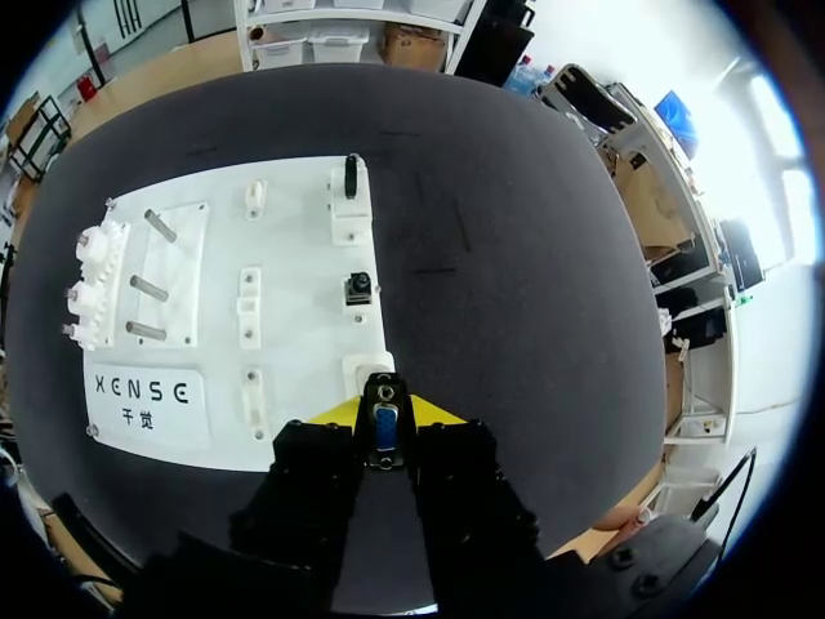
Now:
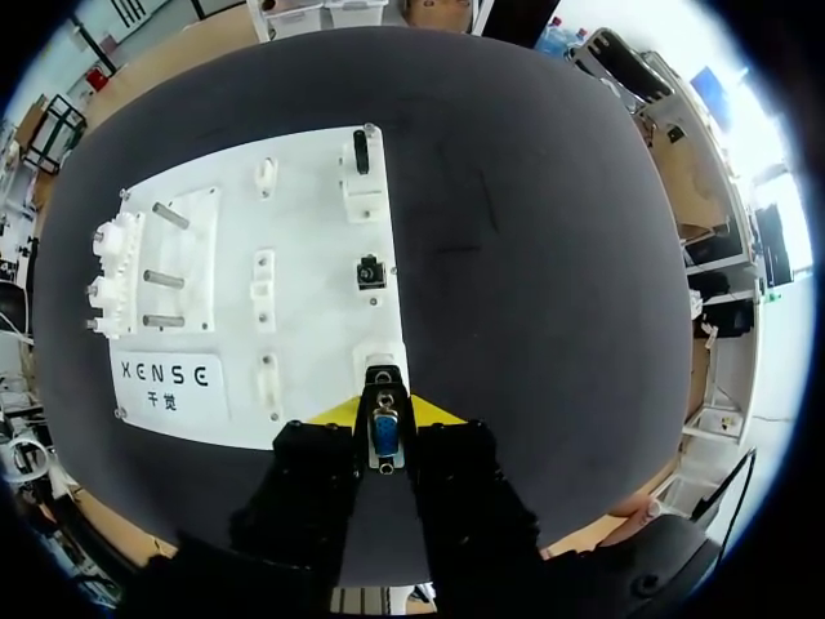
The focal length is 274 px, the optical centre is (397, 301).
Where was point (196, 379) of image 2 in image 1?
[176, 396]
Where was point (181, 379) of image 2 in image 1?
[159, 396]
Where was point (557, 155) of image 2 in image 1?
[524, 185]
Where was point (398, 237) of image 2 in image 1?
[380, 259]
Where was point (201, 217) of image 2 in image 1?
[189, 231]
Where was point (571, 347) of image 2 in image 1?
[547, 359]
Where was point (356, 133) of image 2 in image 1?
[348, 159]
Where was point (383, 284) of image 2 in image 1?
[369, 300]
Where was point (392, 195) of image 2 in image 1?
[375, 220]
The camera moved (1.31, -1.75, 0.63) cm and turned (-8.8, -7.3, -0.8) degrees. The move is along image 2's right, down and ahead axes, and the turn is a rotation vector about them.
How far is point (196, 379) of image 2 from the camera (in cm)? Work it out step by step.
Same point in image 1: (176, 396)
Lens distortion: too large to triangulate
Depth by eye ~ 16.4 cm
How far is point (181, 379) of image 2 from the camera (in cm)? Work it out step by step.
Same point in image 1: (159, 396)
Lens distortion: too large to triangulate
Depth by eye ~ 16.2 cm
